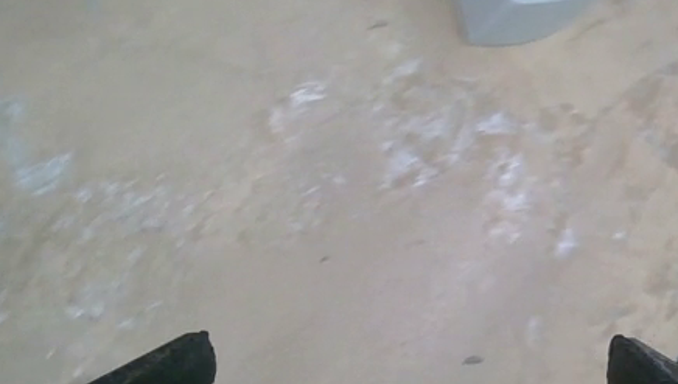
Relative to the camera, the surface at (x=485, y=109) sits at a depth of 18.3 inches.
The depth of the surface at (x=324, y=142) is 17.3 inches.
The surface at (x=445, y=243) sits 17.8 inches from the camera.
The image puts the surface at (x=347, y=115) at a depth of 17.5 inches.
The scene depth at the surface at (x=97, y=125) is 16.2 inches.
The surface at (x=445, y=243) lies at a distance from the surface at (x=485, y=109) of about 3.9 inches.
